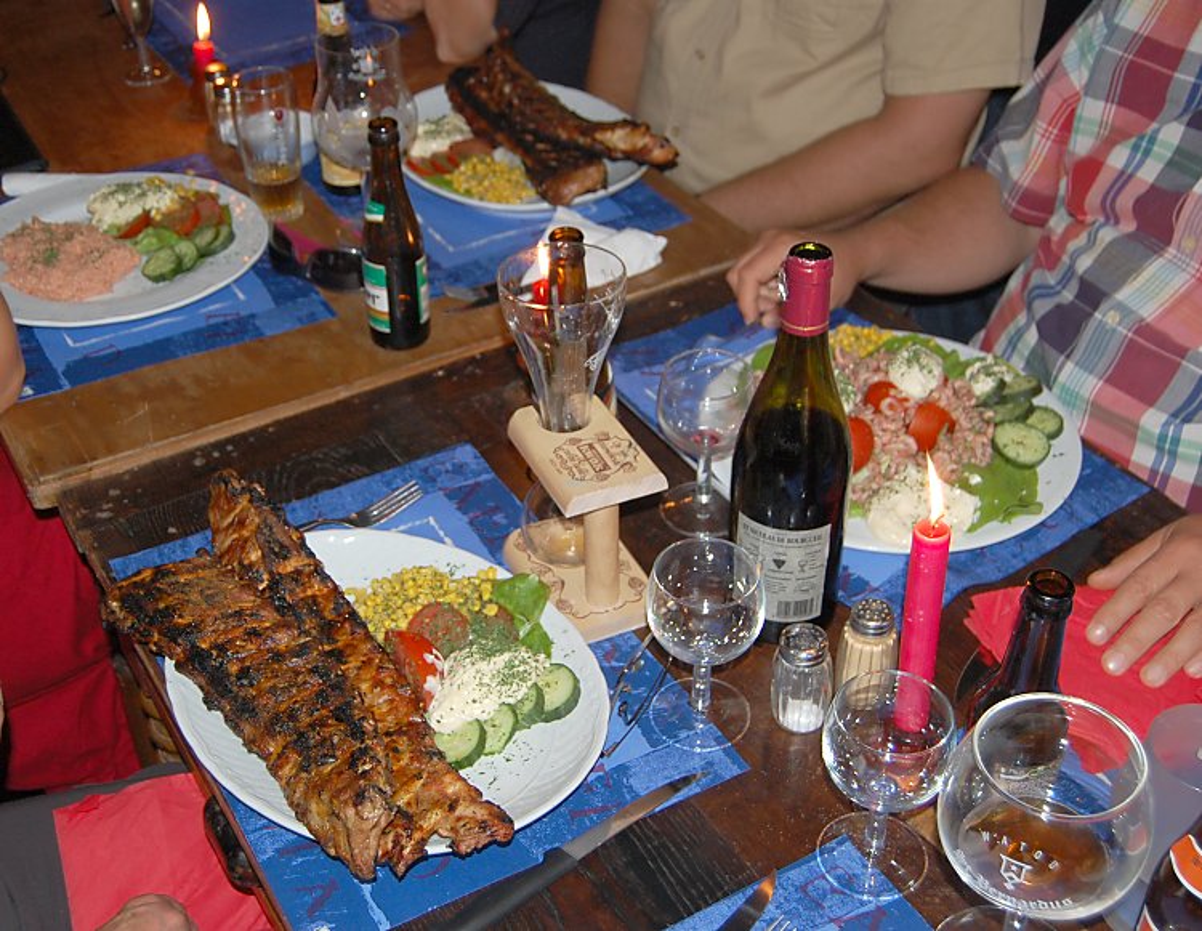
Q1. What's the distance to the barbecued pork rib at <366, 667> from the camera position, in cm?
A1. Around 129.1 cm.

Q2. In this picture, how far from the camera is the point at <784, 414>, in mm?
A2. Estimated at 1378 mm.

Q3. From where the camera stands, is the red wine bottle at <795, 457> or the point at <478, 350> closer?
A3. That's the red wine bottle at <795, 457>.

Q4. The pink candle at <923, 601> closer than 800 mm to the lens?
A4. No.

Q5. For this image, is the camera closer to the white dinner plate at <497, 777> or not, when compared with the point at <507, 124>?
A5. Yes.

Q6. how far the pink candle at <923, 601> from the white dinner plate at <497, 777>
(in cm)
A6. Roughly 29.0 cm.

